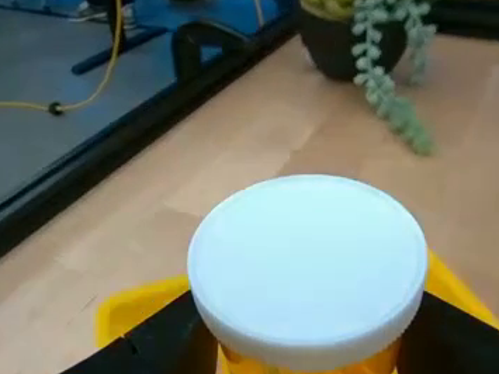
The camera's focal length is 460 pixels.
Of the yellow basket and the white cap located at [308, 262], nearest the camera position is the white cap.
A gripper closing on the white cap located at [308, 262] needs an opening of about 4 centimetres.
